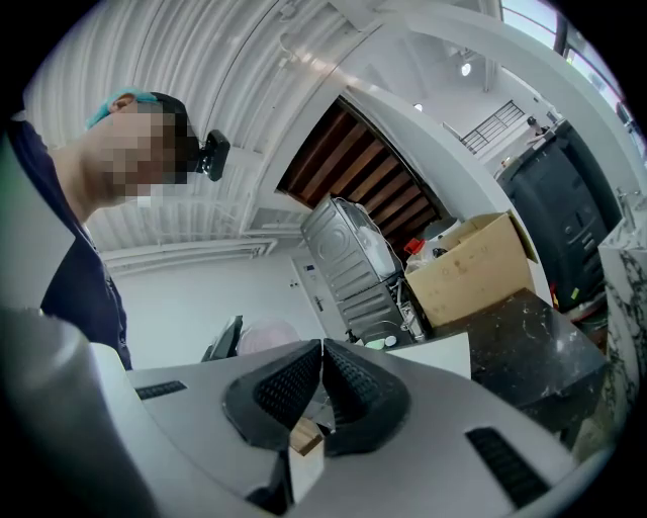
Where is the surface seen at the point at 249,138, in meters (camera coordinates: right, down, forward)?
(-0.755, -1.249, 1.204)

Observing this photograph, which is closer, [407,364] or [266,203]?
[407,364]

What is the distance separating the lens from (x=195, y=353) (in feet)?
4.564

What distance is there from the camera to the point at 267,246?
2601 mm

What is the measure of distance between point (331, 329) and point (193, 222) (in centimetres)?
289.3

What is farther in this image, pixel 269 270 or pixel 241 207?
pixel 269 270

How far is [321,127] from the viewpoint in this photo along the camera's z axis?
133.5 centimetres

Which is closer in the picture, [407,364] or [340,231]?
[407,364]

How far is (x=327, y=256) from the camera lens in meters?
1.317

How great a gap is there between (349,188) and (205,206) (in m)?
1.891

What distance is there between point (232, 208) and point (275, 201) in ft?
2.071

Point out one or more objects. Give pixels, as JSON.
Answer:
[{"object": "bottle", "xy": [265, 337]}]

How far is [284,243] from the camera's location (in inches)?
119.17

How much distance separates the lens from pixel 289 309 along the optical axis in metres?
2.520

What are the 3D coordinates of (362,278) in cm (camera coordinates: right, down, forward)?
(28.9, 13.0, 111.6)

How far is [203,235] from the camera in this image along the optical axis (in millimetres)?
1981

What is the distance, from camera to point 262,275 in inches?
99.34

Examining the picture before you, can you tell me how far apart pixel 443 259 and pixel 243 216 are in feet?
6.945
